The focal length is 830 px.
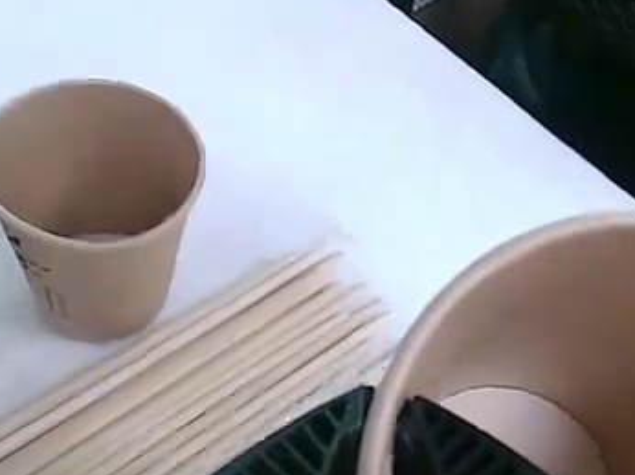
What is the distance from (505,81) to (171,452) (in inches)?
23.56

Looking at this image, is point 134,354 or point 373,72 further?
point 373,72

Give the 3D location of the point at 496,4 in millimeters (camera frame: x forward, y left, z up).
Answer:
(1285, -278, 363)

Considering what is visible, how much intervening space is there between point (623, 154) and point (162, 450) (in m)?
0.591

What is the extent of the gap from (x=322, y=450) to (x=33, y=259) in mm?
192

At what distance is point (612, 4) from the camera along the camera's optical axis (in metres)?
0.715

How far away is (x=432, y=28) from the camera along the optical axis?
4.030 feet

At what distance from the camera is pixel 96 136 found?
316 millimetres

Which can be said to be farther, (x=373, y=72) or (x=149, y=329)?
(x=373, y=72)

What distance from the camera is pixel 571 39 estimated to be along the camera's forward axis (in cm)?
76.7

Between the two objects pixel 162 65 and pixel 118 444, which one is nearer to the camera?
pixel 118 444

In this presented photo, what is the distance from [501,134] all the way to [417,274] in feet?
0.347

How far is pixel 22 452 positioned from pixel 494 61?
0.646 metres

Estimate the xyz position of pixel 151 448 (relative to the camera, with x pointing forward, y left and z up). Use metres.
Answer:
(0.326, 0.063, -0.081)

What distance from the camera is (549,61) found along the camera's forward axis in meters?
0.792

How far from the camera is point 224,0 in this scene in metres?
0.470

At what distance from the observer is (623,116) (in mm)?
753

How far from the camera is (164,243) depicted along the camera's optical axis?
28.7 cm

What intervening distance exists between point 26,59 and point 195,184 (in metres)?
0.183

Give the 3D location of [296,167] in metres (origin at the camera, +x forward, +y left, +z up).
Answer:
(0.413, 0.010, 0.034)

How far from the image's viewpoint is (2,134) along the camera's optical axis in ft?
0.935
